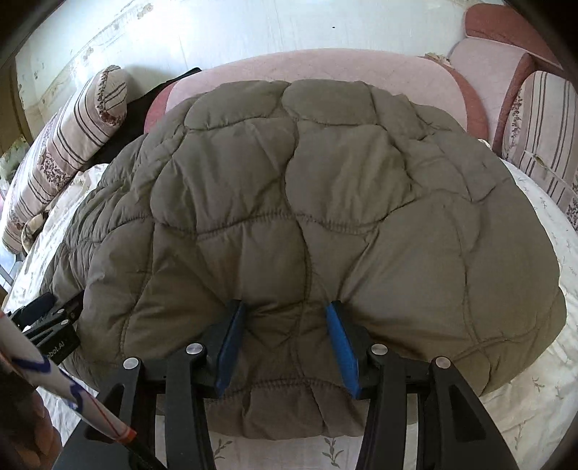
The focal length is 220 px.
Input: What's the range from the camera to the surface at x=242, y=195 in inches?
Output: 5.1 inches
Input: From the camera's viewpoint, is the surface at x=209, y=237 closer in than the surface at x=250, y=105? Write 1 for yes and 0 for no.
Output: 1
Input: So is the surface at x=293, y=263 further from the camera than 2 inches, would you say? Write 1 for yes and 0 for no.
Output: 1
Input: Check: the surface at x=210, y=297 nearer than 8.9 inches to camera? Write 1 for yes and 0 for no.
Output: 1
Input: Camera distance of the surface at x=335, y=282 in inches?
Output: 4.6 inches
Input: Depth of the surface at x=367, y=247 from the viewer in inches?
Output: 4.6 inches
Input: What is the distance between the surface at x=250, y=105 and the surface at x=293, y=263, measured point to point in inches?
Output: 5.7 inches
